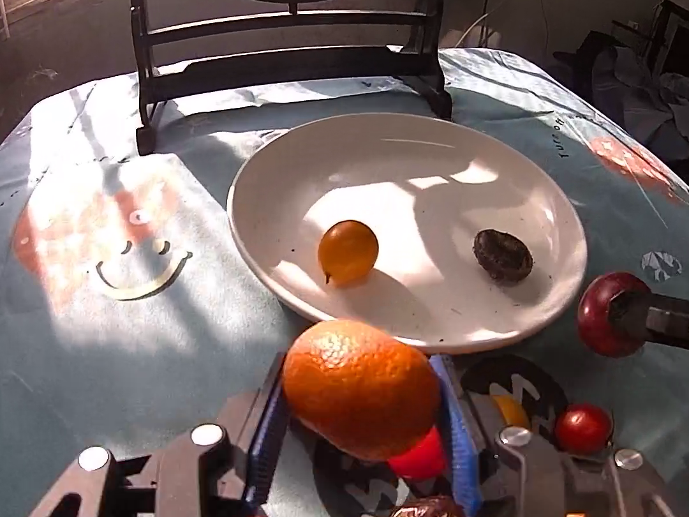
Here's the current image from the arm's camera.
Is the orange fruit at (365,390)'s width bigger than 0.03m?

yes

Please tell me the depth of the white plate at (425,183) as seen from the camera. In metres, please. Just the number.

0.328

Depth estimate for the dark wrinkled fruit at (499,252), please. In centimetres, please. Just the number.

24.2

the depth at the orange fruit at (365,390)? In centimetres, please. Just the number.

8.7

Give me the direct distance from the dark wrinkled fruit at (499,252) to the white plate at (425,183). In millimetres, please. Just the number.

111

